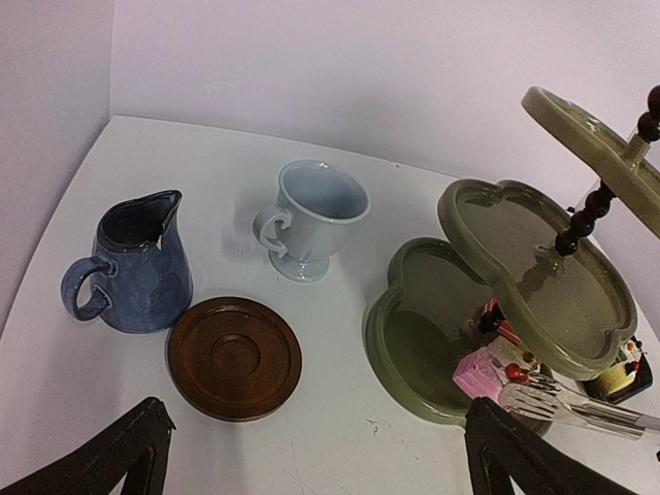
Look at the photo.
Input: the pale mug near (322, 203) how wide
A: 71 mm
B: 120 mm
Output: A: 71 mm
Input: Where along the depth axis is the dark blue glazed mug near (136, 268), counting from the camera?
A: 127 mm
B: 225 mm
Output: B: 225 mm
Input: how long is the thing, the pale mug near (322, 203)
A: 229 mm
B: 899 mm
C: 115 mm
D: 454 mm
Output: C: 115 mm
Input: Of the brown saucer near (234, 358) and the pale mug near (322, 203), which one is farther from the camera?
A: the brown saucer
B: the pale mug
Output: B: the pale mug
